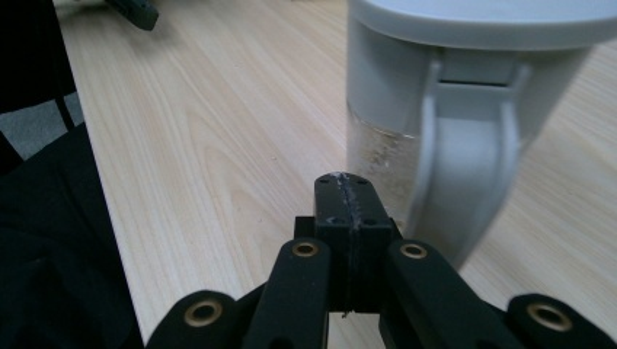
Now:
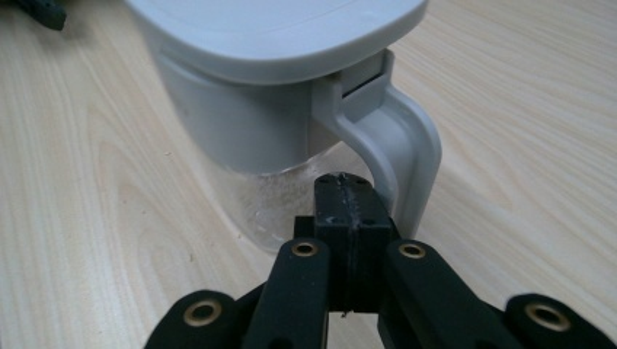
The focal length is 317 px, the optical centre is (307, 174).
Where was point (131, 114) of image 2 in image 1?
[230, 117]
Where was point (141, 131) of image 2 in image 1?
[243, 135]
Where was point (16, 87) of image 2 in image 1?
[117, 91]
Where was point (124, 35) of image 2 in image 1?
[208, 36]
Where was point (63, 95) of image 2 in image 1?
[160, 98]
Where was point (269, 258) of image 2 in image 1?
hidden
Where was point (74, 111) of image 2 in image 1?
[174, 114]
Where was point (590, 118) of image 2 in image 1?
out of view
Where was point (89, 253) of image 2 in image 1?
[213, 261]
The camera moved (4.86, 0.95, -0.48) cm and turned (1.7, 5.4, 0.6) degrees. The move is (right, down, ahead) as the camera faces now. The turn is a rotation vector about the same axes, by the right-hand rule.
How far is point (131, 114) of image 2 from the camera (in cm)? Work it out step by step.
Match in image 1: (230, 117)
Lens distortion: small
With the camera's turn undone = (230, 117) rotated by (-1.7, -5.4, -0.6) degrees = (197, 126)
Disparity in x = 197 − 131 = 66 px
Pixels from centre = 197 − 307 = -110 px
Depth = (focal length × move right − pixels from centre × move ahead) / disparity = (317 × 4.86 − (-110) × (-0.48)) / 66 = (1540.62 − 52.8) / 66 = 1487.82 / 66 = 22.5 cm
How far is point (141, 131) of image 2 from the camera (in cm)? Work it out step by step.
Match in image 1: (243, 135)
Lens distortion: small
With the camera's turn undone = (243, 135) rotated by (-1.7, -5.4, -0.6) degrees = (211, 145)
Disparity in x = 211 − 141 = 70 px
Pixels from centre = 211 − 307 = -96 px
Depth = (focal length × move right − pixels from centre × move ahead) / disparity = (317 × 4.86 − (-96) × (-0.48)) / 70 = (1540.62 − 46.08) / 70 = 1494.54 / 70 = 21.4 cm
